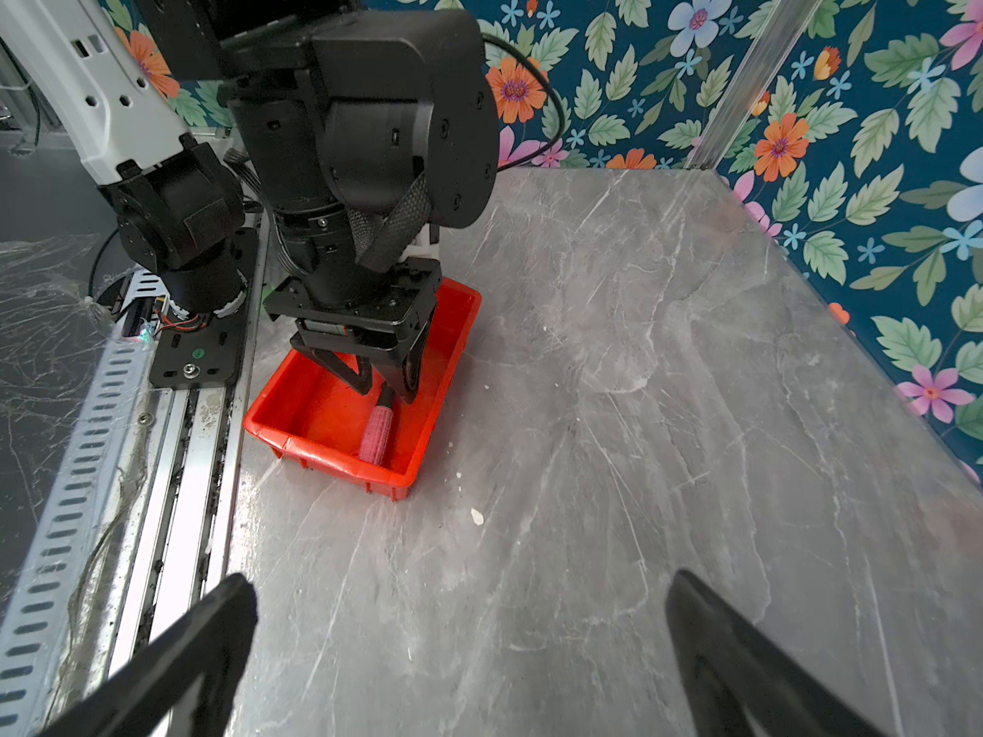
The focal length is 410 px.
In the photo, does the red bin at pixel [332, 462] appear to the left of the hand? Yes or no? yes
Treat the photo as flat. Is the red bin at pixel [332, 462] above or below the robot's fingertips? above
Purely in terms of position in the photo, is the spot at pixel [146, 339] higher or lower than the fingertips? higher
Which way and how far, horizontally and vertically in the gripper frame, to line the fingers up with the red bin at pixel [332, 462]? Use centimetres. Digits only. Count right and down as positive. (-8.1, 10.6)
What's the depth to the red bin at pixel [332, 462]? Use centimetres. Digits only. 30.0
